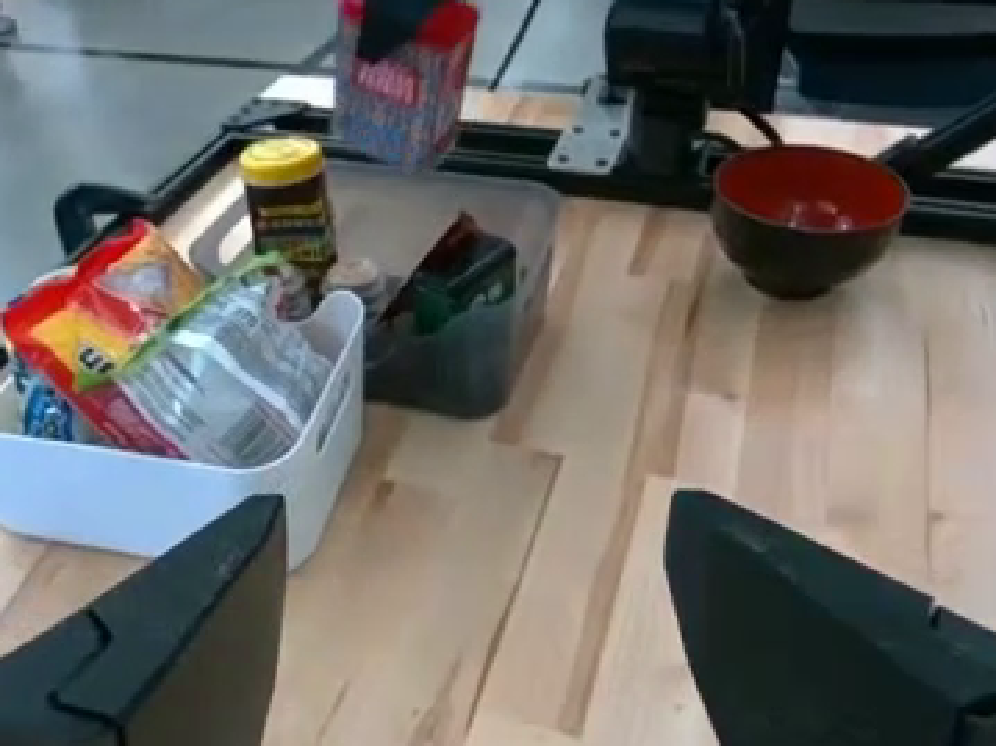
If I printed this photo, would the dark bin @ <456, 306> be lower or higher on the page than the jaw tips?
Higher
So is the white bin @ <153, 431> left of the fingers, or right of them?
Left
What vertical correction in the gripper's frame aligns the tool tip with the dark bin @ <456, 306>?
7.2 centimetres down
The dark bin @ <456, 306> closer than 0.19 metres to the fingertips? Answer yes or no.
No
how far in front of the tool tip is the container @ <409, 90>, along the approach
38.6 centimetres
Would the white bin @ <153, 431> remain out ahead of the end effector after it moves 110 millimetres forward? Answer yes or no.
Yes
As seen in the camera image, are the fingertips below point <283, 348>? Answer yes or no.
Yes
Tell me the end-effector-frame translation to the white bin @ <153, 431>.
11.4 centimetres left, 9.9 centimetres down, 25.4 centimetres forward
